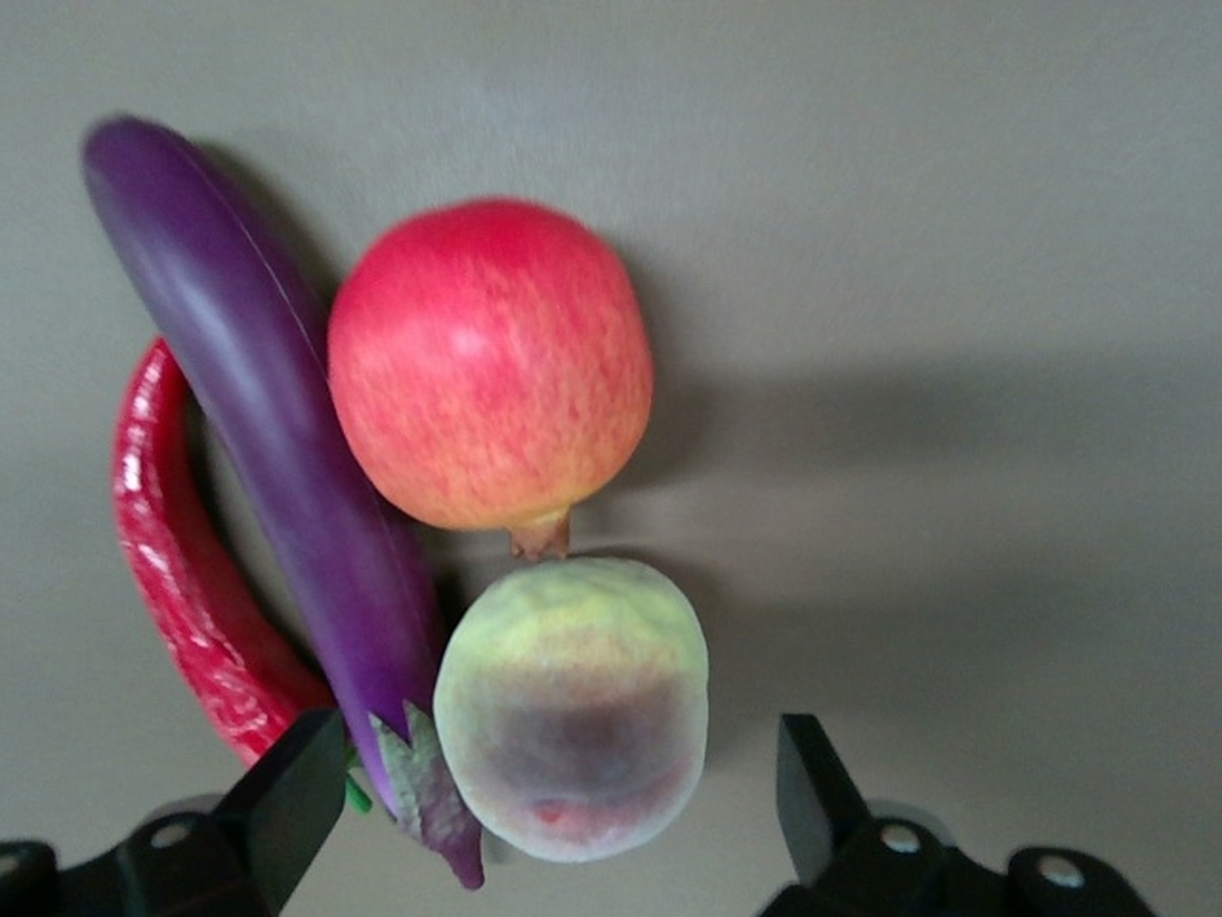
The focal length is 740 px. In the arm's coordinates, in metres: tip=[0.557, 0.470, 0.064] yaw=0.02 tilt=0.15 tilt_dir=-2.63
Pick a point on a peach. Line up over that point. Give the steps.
Peach: pixel (571, 707)
Spot straight below the gripper: (571, 718)
Gap right in the image ≈ 0.000 m
Gap up in the image ≈ 0.002 m
Image right, in the arm's axes = (cos(yaw), sin(yaw)) = (cos(0.02), sin(0.02)) = (1.000, 0.020)
Image up, in the arm's axes = (-sin(yaw), cos(yaw)) = (-0.020, 1.000)
Move = gap right × image right + gap up × image up = 0.000 × (1.000, 0.020) + 0.002 × (-0.020, 1.000) = (0.000, 0.002) m
New position = tip + move = (0.557, 0.470) + (0.000, 0.002) = (0.557, 0.472) m
Distance to move = √(0.000² + 0.002²) = 0.002 m
Lined up to begin with (within 0.02 m)? 0.002 < 0.02, so yes
